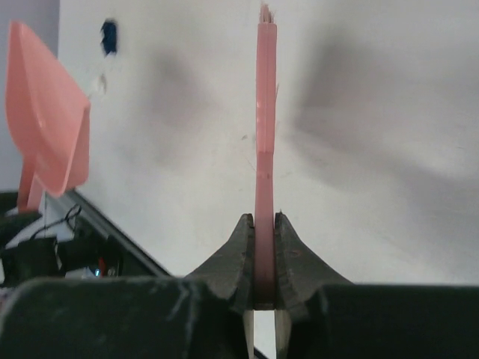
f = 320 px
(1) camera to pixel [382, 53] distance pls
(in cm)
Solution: 25.2 cm
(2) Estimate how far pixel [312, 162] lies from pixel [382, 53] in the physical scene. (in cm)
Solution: 11.2 cm
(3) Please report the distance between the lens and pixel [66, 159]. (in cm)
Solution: 35.3 cm
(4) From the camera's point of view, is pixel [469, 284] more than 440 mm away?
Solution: nope
